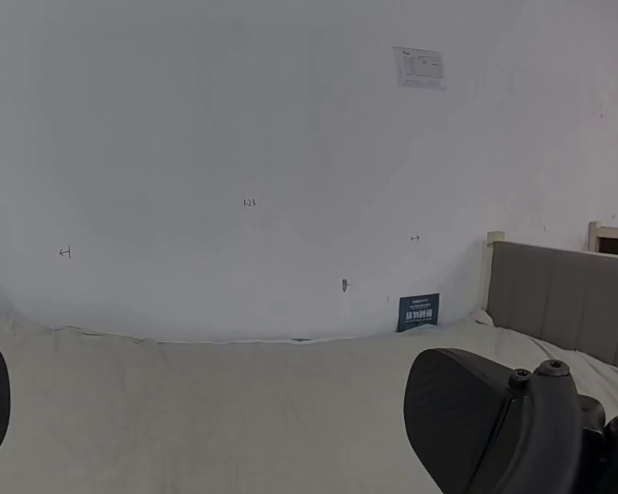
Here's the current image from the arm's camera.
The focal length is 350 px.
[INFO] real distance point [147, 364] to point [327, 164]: 33 inches.
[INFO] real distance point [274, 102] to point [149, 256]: 27 inches.
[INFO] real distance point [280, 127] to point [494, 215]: 38 inches.
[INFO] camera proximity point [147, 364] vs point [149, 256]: Point [147, 364].
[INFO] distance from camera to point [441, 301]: 54 inches.
